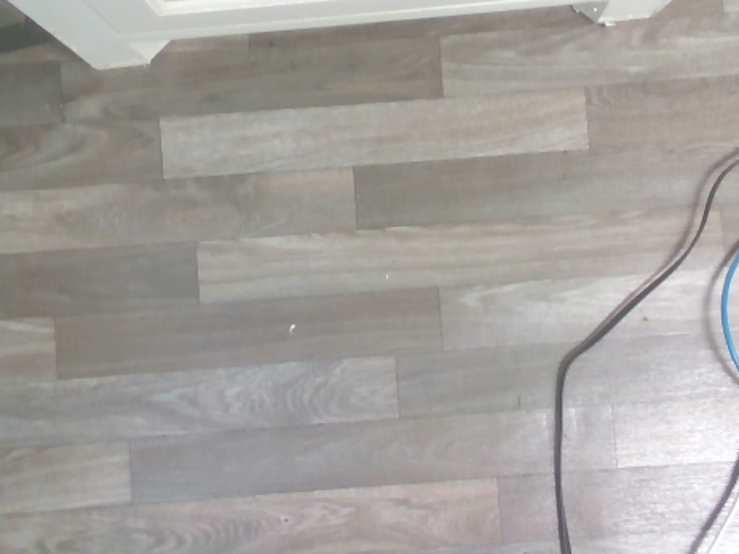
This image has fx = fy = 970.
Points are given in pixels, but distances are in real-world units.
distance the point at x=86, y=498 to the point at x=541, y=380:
466 millimeters
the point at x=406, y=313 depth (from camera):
978 millimeters
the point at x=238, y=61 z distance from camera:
988 millimeters
